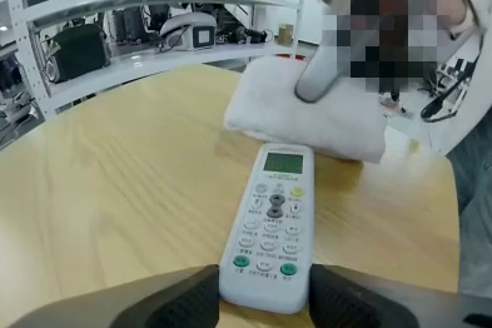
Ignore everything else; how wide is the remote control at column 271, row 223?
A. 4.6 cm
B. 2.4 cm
A
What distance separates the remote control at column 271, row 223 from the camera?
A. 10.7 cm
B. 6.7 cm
A
